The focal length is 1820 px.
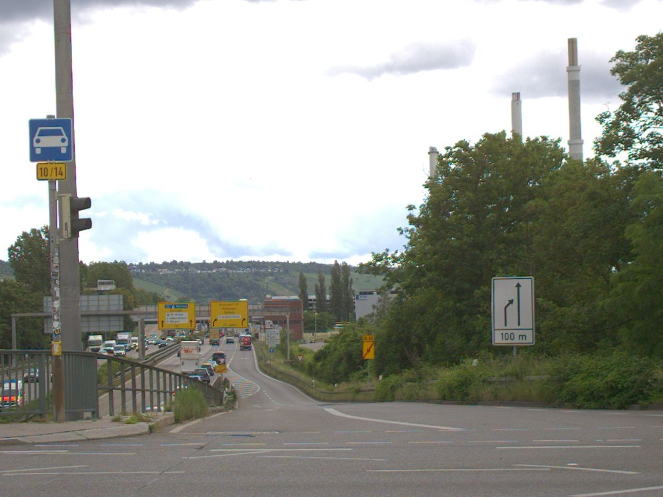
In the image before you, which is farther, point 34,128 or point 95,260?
point 95,260

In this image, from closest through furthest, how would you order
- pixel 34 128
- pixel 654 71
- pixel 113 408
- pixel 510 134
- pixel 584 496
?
pixel 584 496 → pixel 34 128 → pixel 113 408 → pixel 654 71 → pixel 510 134

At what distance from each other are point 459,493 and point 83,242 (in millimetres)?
15308

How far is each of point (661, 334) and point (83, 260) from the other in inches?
900

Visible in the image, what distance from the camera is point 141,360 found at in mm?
32261

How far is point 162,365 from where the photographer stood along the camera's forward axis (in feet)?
124

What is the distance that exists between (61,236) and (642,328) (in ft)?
116

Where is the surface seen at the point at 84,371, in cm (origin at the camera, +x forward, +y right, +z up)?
(2584, -353, -174)

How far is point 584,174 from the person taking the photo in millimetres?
79957

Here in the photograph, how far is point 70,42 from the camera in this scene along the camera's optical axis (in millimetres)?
27837

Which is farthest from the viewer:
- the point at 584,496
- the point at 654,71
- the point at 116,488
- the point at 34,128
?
the point at 654,71

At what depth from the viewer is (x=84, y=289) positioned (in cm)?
2750

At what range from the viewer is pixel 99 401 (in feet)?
86.8

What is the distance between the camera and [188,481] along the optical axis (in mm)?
14325

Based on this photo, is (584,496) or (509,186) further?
(509,186)

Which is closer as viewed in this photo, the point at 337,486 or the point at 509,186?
the point at 337,486

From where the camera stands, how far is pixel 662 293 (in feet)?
150

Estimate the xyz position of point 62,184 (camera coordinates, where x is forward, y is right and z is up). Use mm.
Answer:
(25049, -3731, 886)

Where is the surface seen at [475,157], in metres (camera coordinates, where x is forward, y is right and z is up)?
(79.44, 6.29, 3.93)

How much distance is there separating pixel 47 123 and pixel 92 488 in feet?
39.3

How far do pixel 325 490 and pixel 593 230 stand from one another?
43001 mm

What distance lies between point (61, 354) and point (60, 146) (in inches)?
113

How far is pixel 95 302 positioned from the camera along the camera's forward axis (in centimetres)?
2762
